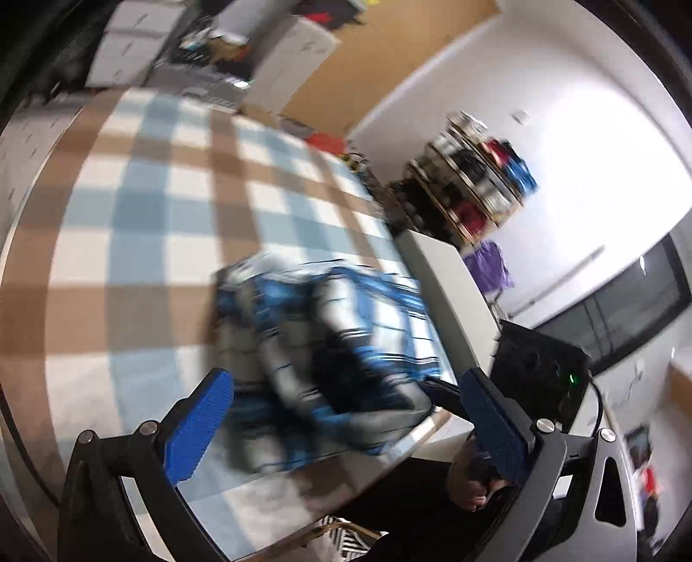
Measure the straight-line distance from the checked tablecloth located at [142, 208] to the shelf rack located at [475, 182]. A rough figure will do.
1437 millimeters.
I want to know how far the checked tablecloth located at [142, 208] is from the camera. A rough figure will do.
202 millimeters.
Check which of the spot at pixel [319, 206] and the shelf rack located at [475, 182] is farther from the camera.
The shelf rack located at [475, 182].
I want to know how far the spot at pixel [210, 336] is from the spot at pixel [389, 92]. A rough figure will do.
2294 millimeters.
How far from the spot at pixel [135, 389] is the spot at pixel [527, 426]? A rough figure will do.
221 millimeters.
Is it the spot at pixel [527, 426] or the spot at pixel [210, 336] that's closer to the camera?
The spot at pixel [527, 426].
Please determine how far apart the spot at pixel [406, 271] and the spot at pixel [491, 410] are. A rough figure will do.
513 millimeters.
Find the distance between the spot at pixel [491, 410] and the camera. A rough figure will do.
75 millimeters.
